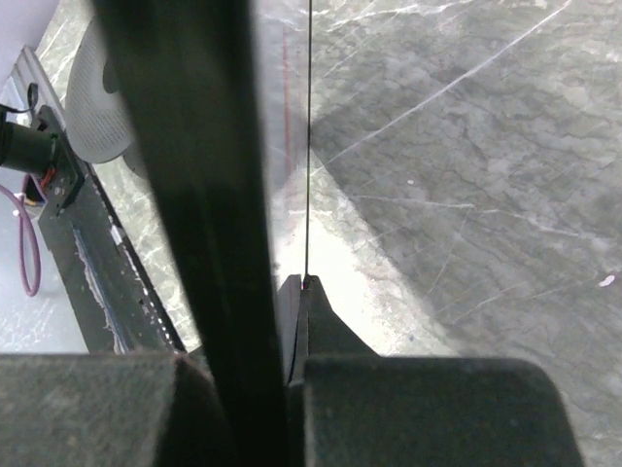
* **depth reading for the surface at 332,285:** 318 millimetres
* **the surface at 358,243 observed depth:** 311 millimetres
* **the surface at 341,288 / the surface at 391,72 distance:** 167 millimetres
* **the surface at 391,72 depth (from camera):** 317 millimetres
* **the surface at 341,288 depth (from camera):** 313 millimetres
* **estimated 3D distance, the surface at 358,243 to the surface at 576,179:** 143 millimetres
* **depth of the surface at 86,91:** 451 millimetres
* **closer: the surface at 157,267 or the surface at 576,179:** the surface at 576,179
